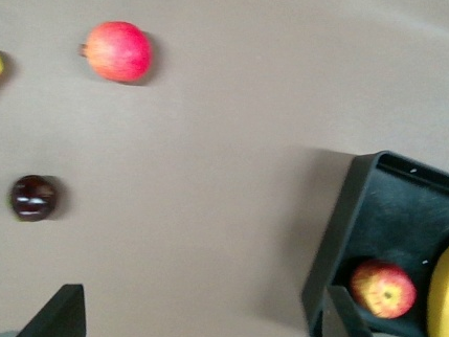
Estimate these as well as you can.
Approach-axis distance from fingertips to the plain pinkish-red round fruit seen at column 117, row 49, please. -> 33.1 cm
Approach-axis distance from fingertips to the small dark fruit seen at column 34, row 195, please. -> 34.5 cm
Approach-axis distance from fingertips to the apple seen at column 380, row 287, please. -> 33.2 cm
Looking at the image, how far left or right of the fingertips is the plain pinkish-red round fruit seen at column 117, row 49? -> 12.3 cm left
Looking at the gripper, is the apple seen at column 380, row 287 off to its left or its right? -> Right
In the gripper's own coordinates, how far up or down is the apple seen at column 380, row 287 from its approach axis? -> 13.6 cm down
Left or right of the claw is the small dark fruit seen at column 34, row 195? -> Left
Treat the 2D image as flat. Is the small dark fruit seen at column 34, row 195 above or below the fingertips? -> Above
